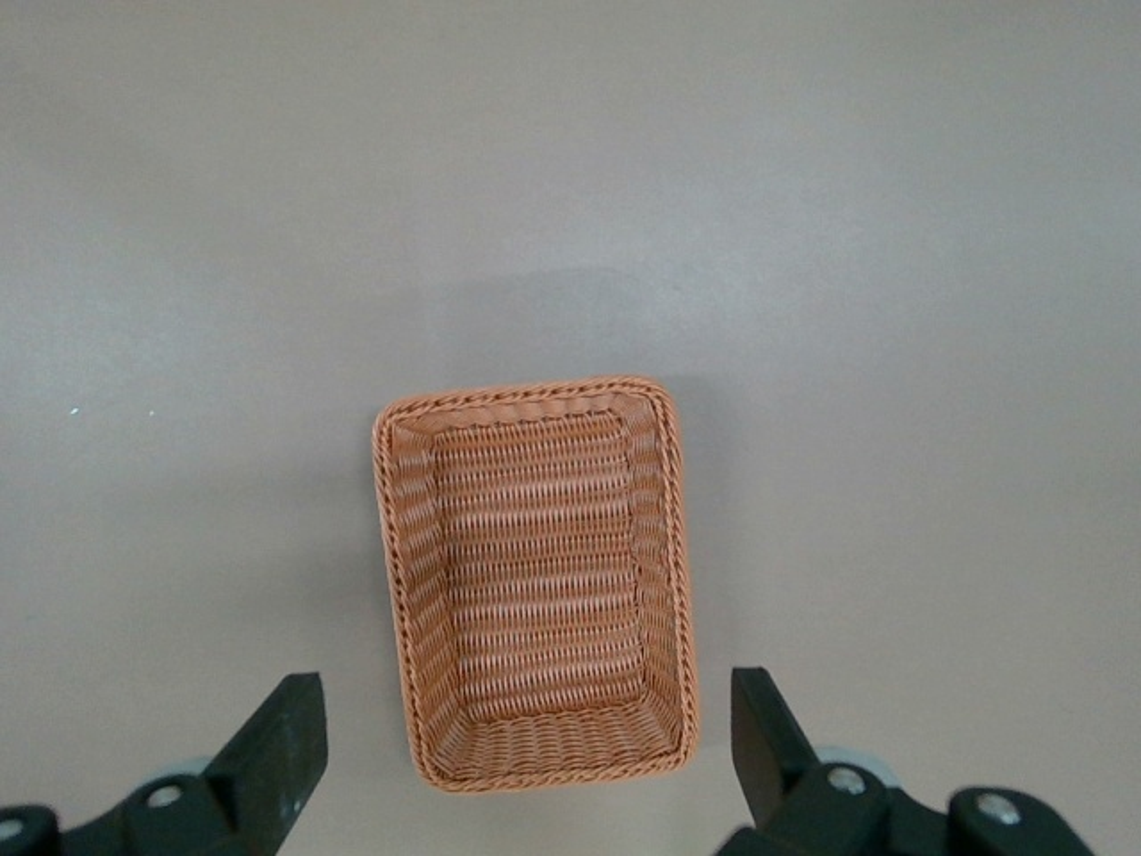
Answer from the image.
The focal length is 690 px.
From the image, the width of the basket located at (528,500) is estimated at 24.2 cm.
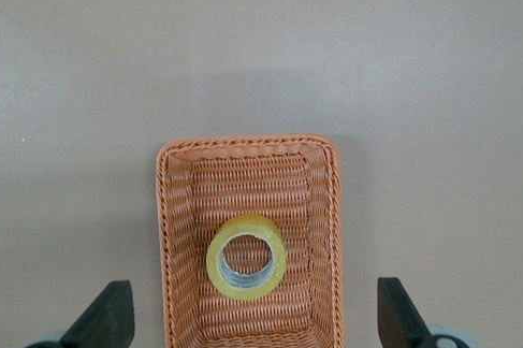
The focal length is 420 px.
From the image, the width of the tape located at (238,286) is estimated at 11.0 cm.
